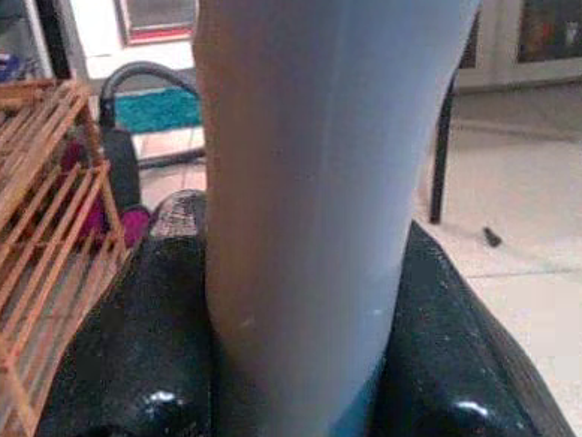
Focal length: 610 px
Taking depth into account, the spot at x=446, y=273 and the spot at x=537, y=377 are 0.014 meters apart.
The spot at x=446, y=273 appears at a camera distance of 0.073 meters.
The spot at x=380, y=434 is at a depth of 0.065 meters.
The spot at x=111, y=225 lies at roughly 1.262 meters from the camera.
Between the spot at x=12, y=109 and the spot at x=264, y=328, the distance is 1.097 meters.
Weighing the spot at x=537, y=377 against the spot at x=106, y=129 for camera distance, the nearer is the spot at x=537, y=377.
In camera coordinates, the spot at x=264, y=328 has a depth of 0.062 meters.
